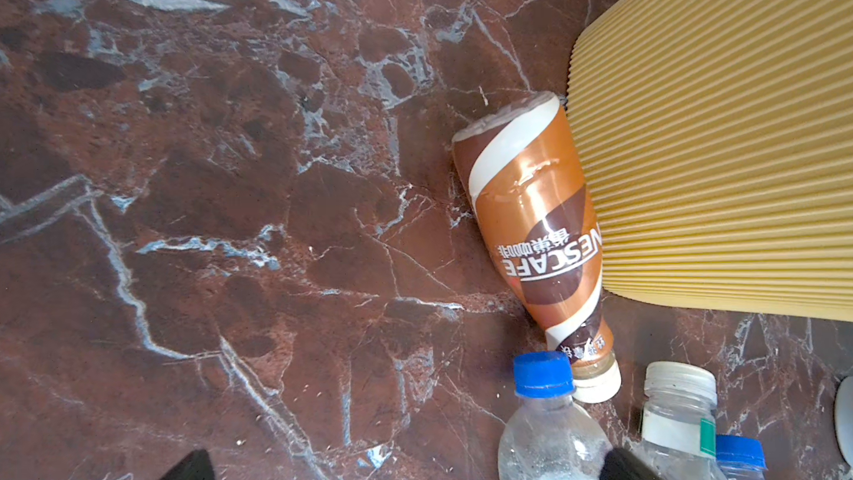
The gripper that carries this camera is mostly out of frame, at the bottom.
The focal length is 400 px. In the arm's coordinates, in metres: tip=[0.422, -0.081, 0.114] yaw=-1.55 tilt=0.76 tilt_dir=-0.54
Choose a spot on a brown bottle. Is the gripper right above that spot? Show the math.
Brown bottle: pixel (536, 214)
Going straight down, the gripper lands at: (304, 398)
Offset right in the image ≈ 0.094 m
Offset up in the image ≈ 0.079 m
Image right, in the arm's axes = (cos(yaw), sin(yaw)) = (cos(-1.55), sin(-1.55)) = (0.021, -1.000)
Image up, in the arm's axes = (-sin(yaw), cos(yaw)) = (1.000, 0.021)
Move = offset right × image right + offset up × image up = 0.094 × (0.021, -1.000) + 0.079 × (1.000, 0.021) = (0.081, -0.092) m
Goal = tip + move = (0.422, -0.081) + (0.081, -0.092) = (0.503, -0.173) m
Distance to move = √(0.081² + (-0.092)²) = 0.123 m
Lined up (within 0.02 m)? 0.123 ≥ 0.02, so no
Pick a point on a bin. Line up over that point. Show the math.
Bin: pixel (763, 140)
Going straight down, the gripper lands at: (304, 398)
Offset right in the image ≈ 0.163 m
Offset up in the image ≈ 0.103 m
Image right, in the arm's axes = (cos(yaw), sin(yaw)) = (cos(-1.55), sin(-1.55)) = (0.021, -1.000)
Image up, in the arm's axes = (-sin(yaw), cos(yaw)) = (1.000, 0.021)
Move = offset right × image right + offset up × image up = 0.163 × (0.021, -1.000) + 0.103 × (1.000, 0.021) = (0.106, -0.161) m
Goal = tip + move = (0.422, -0.081) + (0.106, -0.161) = (0.528, -0.242) m
Distance to move = √(0.106² + (-0.161)²) = 0.193 m
Lined up before moving (within 0.02 m)? 0.193 ≥ 0.02, so no
